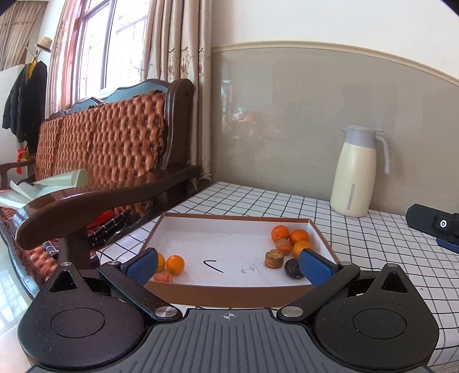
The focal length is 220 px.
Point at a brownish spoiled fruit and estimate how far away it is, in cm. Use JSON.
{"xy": [274, 258], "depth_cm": 36.9}
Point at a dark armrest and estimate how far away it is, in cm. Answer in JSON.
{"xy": [100, 201], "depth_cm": 42.6}
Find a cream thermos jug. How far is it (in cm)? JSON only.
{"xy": [356, 172], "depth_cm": 54.6}
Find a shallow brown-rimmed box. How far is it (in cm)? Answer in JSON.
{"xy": [229, 293], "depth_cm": 27.8}
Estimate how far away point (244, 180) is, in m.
0.858
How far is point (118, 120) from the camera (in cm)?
80.1
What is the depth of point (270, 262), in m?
0.371
